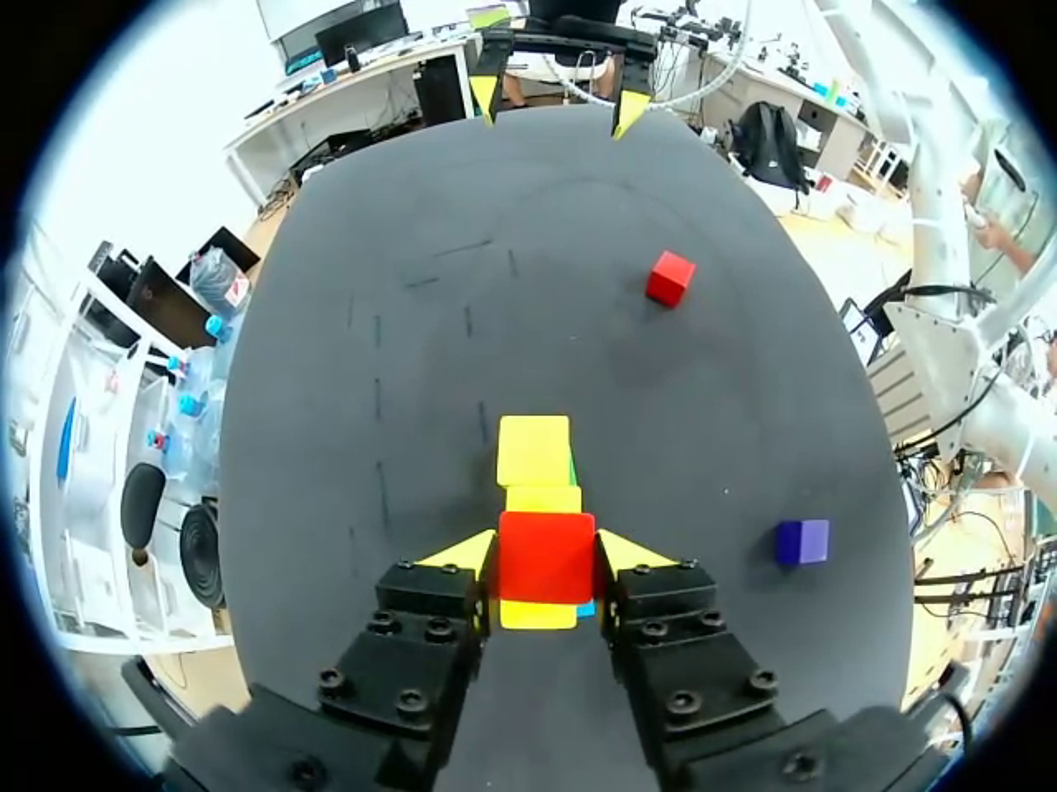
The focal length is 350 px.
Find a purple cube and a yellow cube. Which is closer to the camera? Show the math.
Purple cube: pixel (801, 537), depth ≈ 17.5 cm
Yellow cube: pixel (534, 441), depth ≈ 14.8 cm
Depths: 14.8 < 17.5
Closer to the camera: yellow cube
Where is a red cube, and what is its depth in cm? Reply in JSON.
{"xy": [669, 279], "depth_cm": 25.2}
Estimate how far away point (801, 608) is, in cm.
17.9
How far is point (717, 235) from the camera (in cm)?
31.1
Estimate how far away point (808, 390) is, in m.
0.244
